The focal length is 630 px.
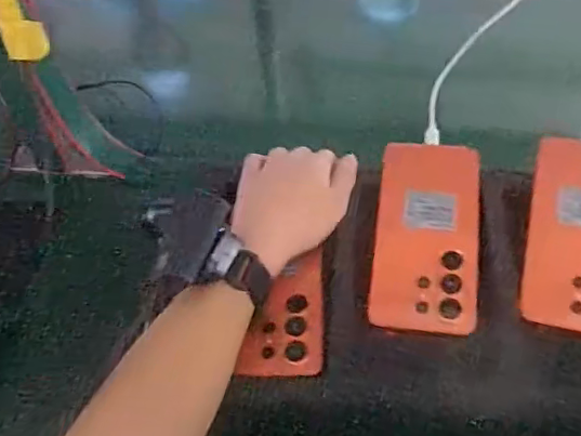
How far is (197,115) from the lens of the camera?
166.1cm

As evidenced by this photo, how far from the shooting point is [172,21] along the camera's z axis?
1.702 metres

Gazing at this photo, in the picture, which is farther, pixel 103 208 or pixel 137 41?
pixel 137 41

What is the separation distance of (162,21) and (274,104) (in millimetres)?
362

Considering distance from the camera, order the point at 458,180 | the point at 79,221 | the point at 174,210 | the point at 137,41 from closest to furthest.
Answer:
the point at 458,180, the point at 79,221, the point at 174,210, the point at 137,41

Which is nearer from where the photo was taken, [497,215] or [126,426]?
[126,426]

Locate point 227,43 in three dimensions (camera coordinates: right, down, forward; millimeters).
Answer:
(-172, -476, 1745)

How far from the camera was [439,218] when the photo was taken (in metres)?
0.497

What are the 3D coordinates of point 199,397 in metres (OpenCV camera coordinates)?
(-0.055, 0.109, 0.382)

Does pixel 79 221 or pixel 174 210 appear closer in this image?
pixel 79 221

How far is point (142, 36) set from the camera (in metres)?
1.682

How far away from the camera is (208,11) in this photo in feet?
5.568

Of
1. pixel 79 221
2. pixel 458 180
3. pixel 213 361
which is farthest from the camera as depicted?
pixel 79 221

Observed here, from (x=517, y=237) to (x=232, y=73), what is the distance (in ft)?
4.586

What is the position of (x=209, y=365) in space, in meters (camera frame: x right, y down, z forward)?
(-0.050, 0.090, 0.386)

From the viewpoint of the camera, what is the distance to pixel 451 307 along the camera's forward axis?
45.8cm

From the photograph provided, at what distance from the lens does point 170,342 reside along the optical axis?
0.380 meters

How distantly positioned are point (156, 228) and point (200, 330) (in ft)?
1.524

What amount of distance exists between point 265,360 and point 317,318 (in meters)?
0.050

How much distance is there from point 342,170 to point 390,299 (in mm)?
120

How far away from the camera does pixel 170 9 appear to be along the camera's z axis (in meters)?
1.679

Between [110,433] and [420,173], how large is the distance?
311 mm

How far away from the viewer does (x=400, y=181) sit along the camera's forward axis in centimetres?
51.5
